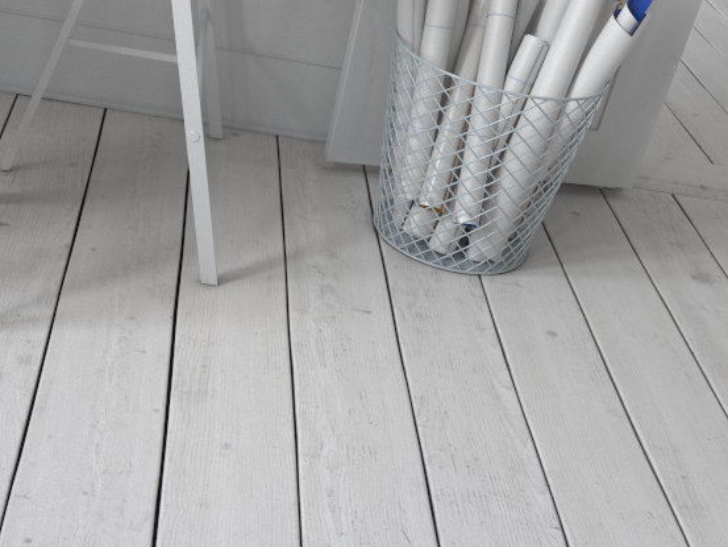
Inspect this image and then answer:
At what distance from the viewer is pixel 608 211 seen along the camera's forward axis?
2423mm

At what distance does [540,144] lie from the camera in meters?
1.91

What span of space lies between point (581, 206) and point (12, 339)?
1.26m

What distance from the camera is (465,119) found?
188cm

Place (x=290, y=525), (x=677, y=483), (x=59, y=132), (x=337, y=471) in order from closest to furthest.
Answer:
(x=290, y=525)
(x=337, y=471)
(x=677, y=483)
(x=59, y=132)

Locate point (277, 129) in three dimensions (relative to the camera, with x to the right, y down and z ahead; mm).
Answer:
(-178, -292, 2398)

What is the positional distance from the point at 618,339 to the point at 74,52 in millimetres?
1173

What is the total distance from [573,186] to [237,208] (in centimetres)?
79

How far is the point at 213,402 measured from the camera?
1.58m

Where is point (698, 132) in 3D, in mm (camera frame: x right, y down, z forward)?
(828, -347, 2961)

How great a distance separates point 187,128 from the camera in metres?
1.70

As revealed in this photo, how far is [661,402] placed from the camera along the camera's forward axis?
1827 millimetres

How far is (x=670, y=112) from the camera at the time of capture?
305 cm

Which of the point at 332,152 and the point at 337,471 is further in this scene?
the point at 332,152

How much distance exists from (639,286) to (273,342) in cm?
77

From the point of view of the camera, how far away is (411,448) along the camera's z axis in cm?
158

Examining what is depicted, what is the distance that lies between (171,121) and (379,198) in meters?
0.50

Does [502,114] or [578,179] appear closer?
[502,114]

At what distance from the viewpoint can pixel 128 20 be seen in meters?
2.27

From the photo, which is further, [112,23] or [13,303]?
[112,23]

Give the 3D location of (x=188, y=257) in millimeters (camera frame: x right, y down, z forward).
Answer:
(-285, -26, 1895)

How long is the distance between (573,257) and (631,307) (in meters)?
0.17

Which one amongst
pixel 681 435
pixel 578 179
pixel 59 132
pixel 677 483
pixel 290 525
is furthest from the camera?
pixel 578 179
